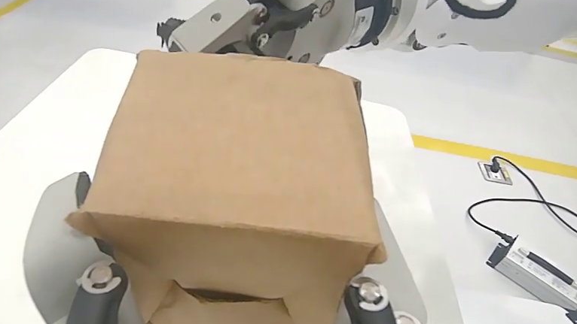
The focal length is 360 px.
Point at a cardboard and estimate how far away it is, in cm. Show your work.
Location: (232, 199)
Edges: (91, 185), (375, 217)
Span in pixels = √((375 - 91)² + (217 - 185)²) = 286 px
Real span ≈ 7.3 cm
Distance = focal length · real span / span in pixels = 360 · 7.3 / 286 = 9.2 cm
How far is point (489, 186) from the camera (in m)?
1.468
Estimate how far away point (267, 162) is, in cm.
9.6
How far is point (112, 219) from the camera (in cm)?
8.9
